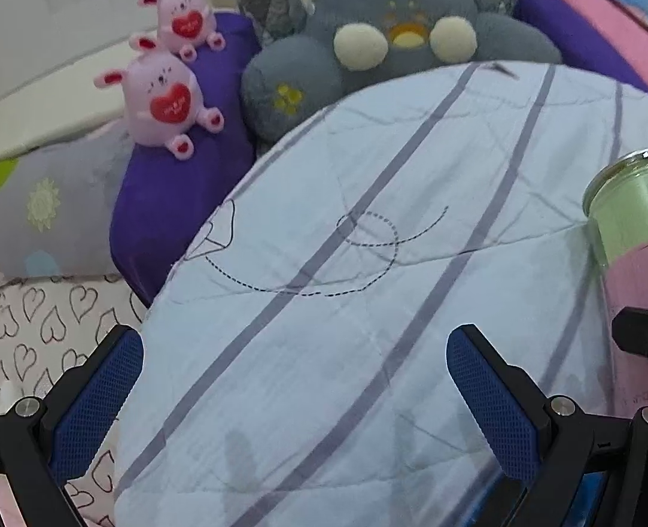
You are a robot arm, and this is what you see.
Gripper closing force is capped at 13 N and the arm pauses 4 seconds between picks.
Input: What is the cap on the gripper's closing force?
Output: 13 N
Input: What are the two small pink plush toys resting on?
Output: a purple cushion
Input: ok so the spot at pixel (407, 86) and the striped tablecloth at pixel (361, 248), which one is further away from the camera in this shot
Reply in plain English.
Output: It would be the spot at pixel (407, 86).
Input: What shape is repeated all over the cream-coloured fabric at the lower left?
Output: heart outlines
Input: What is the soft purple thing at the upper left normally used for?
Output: resting or leaning on
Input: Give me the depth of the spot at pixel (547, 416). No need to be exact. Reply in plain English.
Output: I'd say 68 millimetres.
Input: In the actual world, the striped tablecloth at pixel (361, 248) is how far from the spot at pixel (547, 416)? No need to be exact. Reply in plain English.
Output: The distance is about 130 millimetres.
